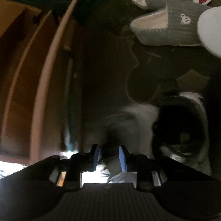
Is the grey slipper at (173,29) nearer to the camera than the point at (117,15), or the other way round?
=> grey slipper at (173,29)
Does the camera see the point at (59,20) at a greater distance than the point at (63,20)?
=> Yes
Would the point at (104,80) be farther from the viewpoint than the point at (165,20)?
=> Yes
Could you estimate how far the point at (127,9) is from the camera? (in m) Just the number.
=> 0.435
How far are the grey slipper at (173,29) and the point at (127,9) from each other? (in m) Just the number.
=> 0.374
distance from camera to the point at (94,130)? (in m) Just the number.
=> 0.417
